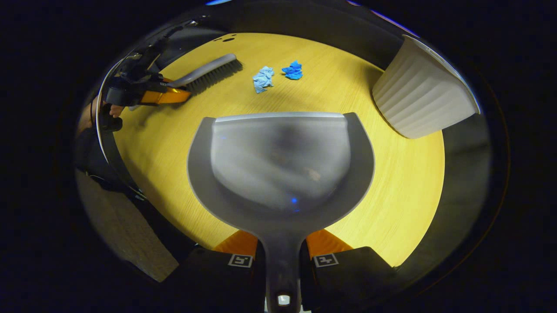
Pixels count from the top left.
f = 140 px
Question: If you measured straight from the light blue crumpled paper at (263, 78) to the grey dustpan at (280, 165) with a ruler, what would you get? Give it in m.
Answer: 0.206 m.

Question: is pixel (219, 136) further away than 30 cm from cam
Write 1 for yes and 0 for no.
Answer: 0

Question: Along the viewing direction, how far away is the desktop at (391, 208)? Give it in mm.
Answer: 189 mm.

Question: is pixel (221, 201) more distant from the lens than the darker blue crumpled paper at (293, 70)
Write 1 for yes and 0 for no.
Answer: 0

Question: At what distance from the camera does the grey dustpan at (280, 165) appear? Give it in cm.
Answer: 17.1 cm.

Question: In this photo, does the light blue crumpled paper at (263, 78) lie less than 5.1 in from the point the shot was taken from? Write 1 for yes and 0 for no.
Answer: 0

